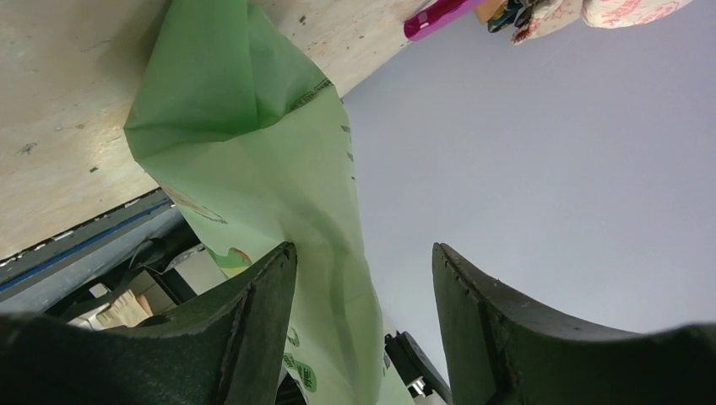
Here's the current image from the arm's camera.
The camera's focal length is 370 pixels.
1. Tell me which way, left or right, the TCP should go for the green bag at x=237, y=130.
left
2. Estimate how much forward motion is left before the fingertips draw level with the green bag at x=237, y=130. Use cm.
4.0
